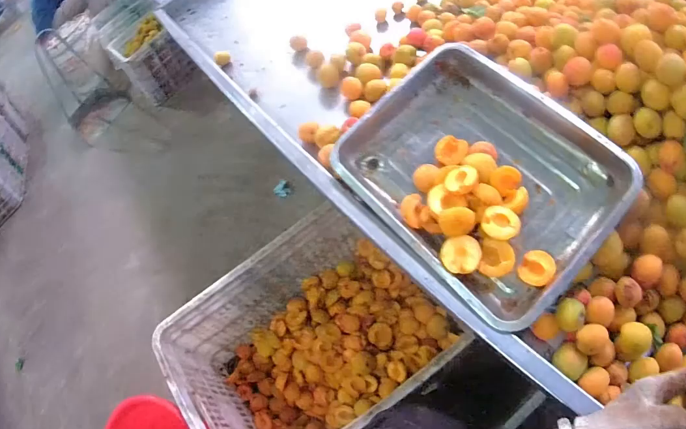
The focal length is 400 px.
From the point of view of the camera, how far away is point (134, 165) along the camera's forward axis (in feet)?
4.633

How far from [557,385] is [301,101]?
63.1 cm

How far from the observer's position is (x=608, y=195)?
41.3 centimetres

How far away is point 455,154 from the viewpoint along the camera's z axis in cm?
50.7

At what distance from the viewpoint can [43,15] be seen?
1.560 metres

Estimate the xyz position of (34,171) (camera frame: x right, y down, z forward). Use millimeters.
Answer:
(-1488, -154, 1482)

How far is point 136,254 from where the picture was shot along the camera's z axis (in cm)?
118.1

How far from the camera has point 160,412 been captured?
2.011 ft

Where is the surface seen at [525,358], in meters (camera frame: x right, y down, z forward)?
(0.187, 0.157, 0.372)

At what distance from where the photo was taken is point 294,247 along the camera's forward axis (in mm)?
764

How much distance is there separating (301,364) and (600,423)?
647mm

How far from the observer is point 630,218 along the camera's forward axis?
0.390 m

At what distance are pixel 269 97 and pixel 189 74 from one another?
36.00 inches

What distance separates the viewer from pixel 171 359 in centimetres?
69.1

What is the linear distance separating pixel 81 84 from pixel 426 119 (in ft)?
6.641

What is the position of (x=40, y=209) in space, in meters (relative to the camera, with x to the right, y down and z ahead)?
(-1.304, 0.017, 1.353)
